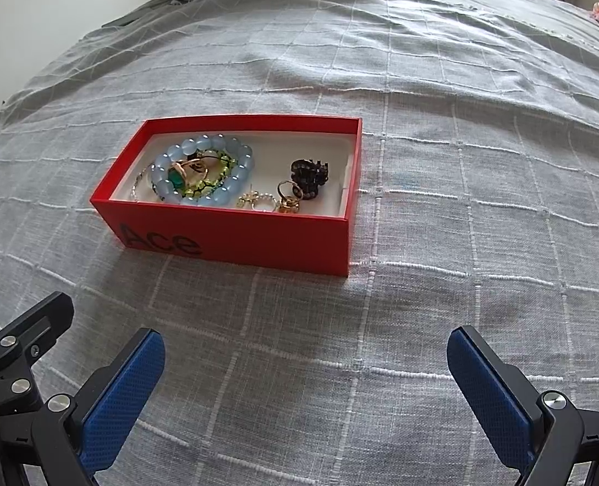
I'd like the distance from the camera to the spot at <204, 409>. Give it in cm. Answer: 17.3 cm
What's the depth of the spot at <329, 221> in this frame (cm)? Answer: 17.1 cm
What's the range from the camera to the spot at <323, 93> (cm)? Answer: 34.1 cm
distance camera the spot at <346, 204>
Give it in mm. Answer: 176 mm
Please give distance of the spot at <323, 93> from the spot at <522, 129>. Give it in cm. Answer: 22.3 cm
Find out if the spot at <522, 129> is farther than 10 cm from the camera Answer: yep
